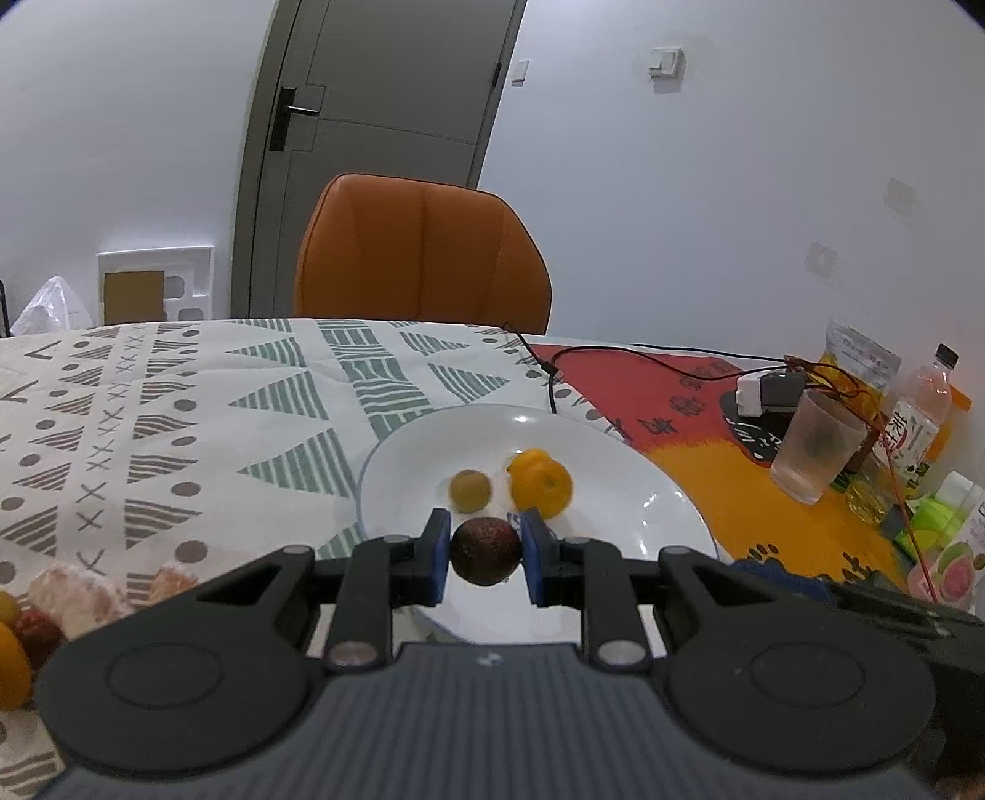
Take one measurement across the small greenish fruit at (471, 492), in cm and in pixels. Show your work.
Actual span ≈ 2.7 cm
Edges: (447, 492), (492, 492)
Apparent span = 492 − 447 = 45 px
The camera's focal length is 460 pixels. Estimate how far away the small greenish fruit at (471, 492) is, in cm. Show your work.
Distance from the camera = focal length × actual span ÷ apparent span = 460 × 2.7 ÷ 45 = 27.6 cm
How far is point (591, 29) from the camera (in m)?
1.015
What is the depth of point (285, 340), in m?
0.424
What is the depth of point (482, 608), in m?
0.217
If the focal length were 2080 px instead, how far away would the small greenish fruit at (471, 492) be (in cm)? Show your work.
Distance from the camera = focal length × actual span ÷ apparent span = 2080 × 2.7 ÷ 45 = 124.8 cm
